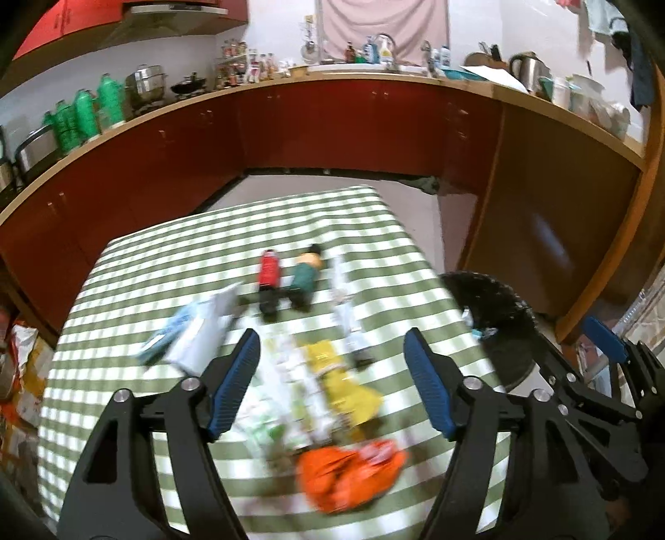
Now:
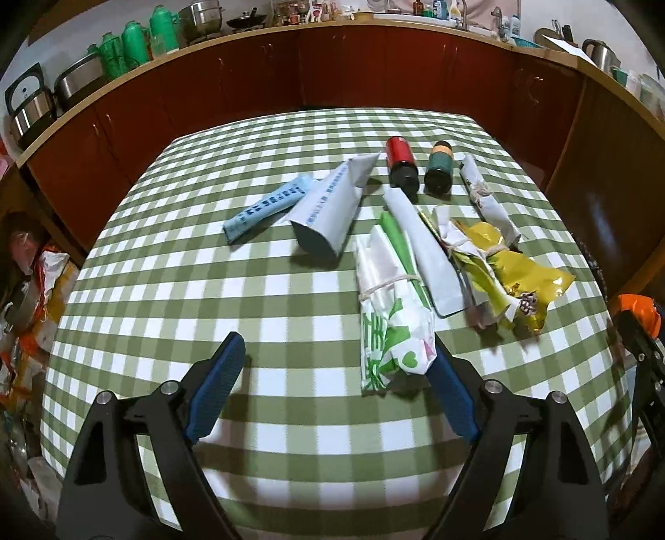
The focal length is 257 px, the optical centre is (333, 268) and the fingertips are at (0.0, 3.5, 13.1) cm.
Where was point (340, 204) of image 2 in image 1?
[203, 341]
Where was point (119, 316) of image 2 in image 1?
[83, 414]
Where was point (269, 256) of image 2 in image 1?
[167, 377]
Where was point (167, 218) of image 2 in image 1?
[105, 334]
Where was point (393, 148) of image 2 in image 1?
[263, 266]
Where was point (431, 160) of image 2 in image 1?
[296, 272]
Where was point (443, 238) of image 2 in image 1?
[278, 365]
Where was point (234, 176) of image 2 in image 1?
[150, 296]
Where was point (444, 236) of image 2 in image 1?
[279, 363]
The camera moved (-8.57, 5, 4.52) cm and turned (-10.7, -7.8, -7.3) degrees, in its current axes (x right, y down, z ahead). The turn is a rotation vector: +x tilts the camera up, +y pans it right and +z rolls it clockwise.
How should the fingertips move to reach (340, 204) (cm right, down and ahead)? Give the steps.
Match in image 1: (203, 341)
Lens distortion: too large to triangulate
Depth by eye ≈ 15.4 cm
Right of the camera = (x - centre x) · depth / focal length = (340 - 333) · 15.4 / 257 = 0.4 cm
Down from the camera = (y - centre y) · depth / focal length = (204 - 268) · 15.4 / 257 = -3.8 cm
Offset = (right, down, depth) - fingertips = (0.4, -3.8, 15.4) - (0.0, 3.5, 13.1) = (0.4, -7.3, 2.3) cm
Is that point where the fingertips would close? no
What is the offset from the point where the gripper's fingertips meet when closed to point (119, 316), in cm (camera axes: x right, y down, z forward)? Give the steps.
Match in image 1: (83, 414)
Lens distortion: too large to triangulate
Depth by eye ≈ 14.1 cm
Right of the camera ≈ -16.0 cm
Down from the camera ≈ 3.6 cm
Offset = (right, down, depth) - fingertips = (-16.0, 3.6, 14.1) - (0.0, 3.5, 13.1) = (-16.0, 0.1, 1.0) cm
Is that point where the fingertips would close? no
